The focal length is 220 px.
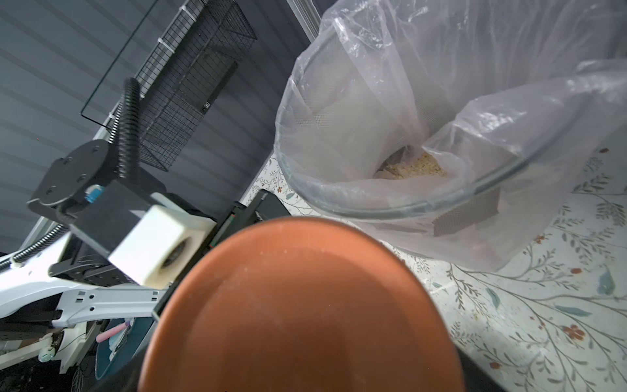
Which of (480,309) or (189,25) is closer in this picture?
(480,309)

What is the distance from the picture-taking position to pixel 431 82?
0.957 ft

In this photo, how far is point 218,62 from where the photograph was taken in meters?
0.49

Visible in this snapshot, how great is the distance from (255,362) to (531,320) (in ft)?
1.28

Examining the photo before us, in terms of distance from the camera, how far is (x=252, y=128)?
740 mm

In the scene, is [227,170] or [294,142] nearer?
[294,142]

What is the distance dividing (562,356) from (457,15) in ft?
1.24

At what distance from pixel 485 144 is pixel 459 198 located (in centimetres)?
3.6

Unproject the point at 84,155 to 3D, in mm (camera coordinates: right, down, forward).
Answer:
(-169, -27, 169)

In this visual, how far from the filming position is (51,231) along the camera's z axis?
7.40 inches

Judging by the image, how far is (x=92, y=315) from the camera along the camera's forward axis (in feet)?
1.13

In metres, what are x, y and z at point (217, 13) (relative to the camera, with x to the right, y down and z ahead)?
(-0.220, -0.425, 0.559)

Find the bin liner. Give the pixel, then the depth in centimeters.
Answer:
(373,101), 32.9 centimeters

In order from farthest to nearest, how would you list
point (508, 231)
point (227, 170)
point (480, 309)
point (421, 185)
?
1. point (227, 170)
2. point (480, 309)
3. point (508, 231)
4. point (421, 185)

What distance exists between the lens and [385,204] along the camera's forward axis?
155 mm

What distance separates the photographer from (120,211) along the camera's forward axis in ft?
0.34

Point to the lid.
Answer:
(298, 305)

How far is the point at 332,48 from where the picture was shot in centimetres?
27.8

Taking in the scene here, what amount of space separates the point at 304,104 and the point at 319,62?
0.169ft
